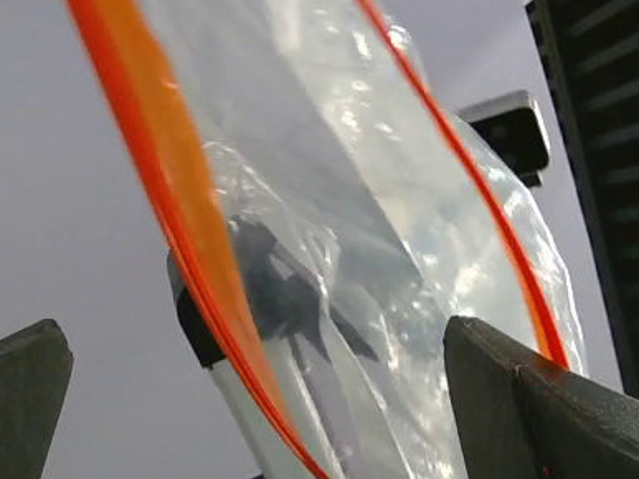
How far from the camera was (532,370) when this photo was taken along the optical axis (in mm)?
107

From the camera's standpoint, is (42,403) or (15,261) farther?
(15,261)

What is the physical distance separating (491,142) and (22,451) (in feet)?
1.00

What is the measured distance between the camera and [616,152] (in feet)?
9.46

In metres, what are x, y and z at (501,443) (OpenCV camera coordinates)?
(0.032, 0.036, 0.114)

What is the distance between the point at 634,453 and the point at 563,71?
10.823 ft

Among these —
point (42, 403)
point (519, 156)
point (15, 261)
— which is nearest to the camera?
point (42, 403)

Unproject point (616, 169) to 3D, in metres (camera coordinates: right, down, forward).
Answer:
(1.307, -0.309, 2.914)

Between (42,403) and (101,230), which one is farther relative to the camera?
(101,230)

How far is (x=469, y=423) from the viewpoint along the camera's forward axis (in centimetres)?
13.3

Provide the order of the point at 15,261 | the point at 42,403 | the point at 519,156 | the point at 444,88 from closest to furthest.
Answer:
the point at 42,403 < the point at 519,156 < the point at 15,261 < the point at 444,88

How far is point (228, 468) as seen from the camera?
0.85 meters

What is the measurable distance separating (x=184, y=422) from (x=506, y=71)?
0.67m

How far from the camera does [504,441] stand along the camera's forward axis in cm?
11.2

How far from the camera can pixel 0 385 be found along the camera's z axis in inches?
4.27

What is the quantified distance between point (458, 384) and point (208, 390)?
76.0 cm

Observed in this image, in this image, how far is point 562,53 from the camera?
305.4 cm

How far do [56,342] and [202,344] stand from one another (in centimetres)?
26.1

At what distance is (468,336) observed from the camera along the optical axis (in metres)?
0.14

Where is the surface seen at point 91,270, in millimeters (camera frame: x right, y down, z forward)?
(-304, 41, 846)

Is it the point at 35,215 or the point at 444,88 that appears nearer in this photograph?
the point at 35,215

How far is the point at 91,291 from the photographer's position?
84.4cm

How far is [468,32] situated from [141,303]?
59.9cm
